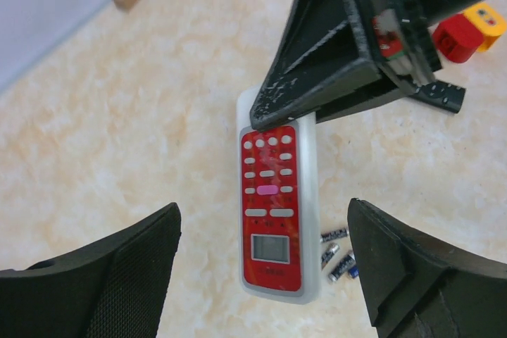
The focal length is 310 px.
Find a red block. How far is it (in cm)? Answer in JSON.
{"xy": [457, 35], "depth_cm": 40.0}
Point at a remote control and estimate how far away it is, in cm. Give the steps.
Position in the image: (279, 193)
Edges: (277, 128), (281, 301)
Apparent size = √((281 - 277)² + (301 - 128)²) = 173 px
Actual size ≈ 9.9 cm
Distance = focal length · actual size / apparent size = 310 · 9.9 / 173 = 17.7 cm
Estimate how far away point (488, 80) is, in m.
0.409
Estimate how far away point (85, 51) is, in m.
0.458
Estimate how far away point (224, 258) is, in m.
0.344
